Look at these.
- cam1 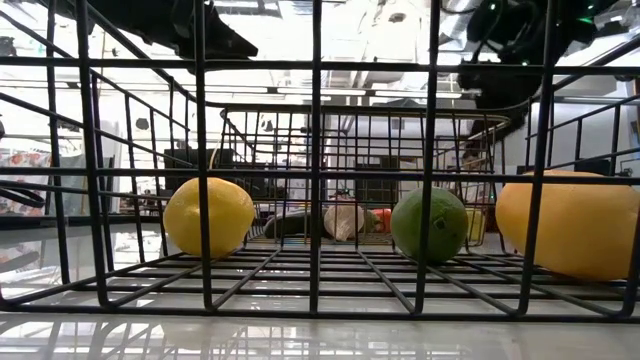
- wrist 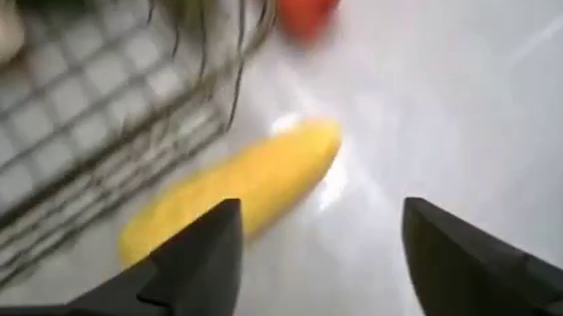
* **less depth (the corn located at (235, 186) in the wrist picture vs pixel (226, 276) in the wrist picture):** Pixel (226, 276) in the wrist picture
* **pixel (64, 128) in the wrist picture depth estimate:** 251 millimeters
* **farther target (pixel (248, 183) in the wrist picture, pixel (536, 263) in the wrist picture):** Pixel (248, 183) in the wrist picture
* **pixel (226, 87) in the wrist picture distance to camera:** 253 millimeters
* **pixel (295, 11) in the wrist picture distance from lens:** 233 millimeters
